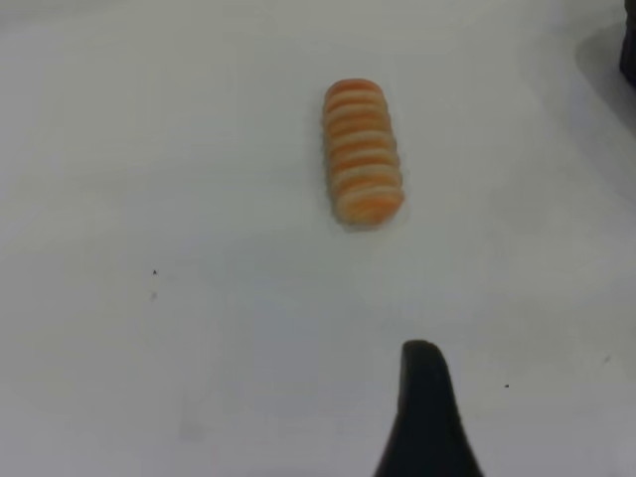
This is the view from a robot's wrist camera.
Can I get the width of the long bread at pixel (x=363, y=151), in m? 0.065 m
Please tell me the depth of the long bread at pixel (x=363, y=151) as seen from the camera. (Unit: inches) 20.6 in
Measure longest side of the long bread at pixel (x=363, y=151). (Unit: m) 0.141 m
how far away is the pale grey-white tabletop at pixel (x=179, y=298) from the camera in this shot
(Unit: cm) 49.9 cm
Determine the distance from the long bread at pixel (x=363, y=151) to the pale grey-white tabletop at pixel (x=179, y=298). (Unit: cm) 19.8 cm
